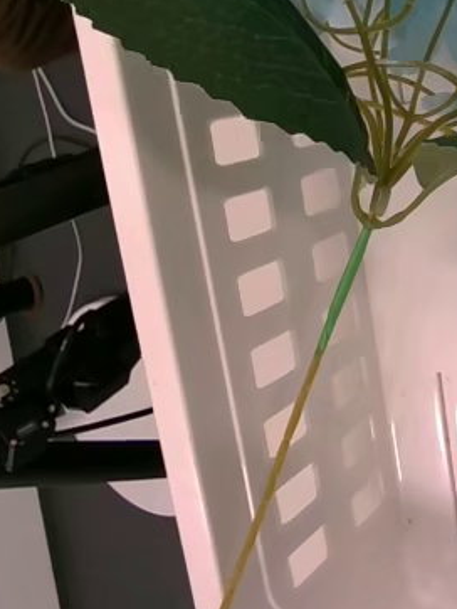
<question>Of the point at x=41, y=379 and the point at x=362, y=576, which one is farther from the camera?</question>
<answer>the point at x=41, y=379</answer>
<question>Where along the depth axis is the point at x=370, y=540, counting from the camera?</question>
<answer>around 28.0 cm</answer>
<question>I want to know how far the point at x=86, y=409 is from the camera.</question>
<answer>around 47.6 cm</answer>
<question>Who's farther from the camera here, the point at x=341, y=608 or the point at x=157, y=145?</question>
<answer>the point at x=341, y=608</answer>
